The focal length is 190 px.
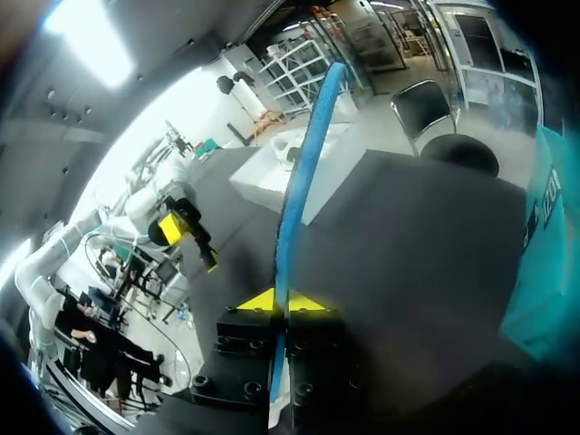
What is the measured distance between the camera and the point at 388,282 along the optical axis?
0.25 metres

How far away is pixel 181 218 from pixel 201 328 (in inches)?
12.10

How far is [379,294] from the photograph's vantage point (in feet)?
0.82

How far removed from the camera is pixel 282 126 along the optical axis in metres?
4.25

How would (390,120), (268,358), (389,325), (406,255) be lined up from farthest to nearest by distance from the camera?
(390,120), (406,255), (389,325), (268,358)

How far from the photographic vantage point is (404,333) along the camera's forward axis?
18.8cm

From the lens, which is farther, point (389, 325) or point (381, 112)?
point (381, 112)

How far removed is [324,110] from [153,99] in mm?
4964

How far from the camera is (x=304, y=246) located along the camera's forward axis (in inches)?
15.99

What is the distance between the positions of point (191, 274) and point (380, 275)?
602 millimetres

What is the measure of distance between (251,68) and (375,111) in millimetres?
3482

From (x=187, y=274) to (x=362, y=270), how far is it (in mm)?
612

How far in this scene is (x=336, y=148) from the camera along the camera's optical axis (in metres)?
0.42

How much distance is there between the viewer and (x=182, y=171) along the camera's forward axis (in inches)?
16.82

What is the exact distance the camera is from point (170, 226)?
227 millimetres

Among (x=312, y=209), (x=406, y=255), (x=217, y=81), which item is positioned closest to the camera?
(x=406, y=255)

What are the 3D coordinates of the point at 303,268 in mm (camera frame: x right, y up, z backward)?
(38, -96, -369)

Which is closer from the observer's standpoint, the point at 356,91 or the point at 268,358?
the point at 268,358

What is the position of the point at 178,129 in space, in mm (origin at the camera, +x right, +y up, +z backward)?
(-2463, 2130, -3646)

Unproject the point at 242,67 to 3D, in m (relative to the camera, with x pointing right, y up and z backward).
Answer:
(-1.071, 3.927, -3.700)

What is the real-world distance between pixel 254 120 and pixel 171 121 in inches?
83.33

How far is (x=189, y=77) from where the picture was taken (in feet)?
10.45
